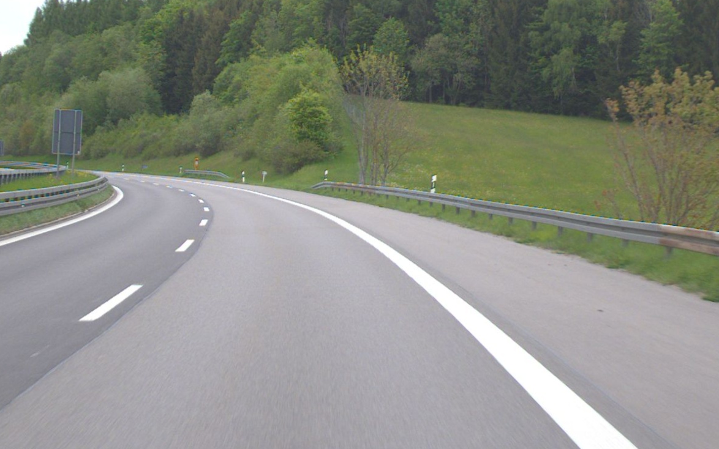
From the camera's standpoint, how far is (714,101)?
206 ft

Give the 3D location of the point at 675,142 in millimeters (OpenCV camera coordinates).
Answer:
(9800, -2525, 65132)

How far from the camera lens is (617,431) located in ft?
39.2

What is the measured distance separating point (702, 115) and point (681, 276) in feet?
122

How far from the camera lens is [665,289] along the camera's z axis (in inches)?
1008

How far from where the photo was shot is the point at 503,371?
50.8ft

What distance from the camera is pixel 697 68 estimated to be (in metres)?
64.5

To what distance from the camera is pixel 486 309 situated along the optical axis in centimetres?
2191

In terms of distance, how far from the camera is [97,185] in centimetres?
7624

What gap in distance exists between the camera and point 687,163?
6289 centimetres

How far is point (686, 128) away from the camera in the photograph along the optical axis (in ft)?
214

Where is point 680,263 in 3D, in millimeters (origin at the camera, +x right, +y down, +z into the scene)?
(4529, 541, 29609)

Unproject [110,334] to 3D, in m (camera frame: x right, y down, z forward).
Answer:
(-2.18, 0.96, 18.40)
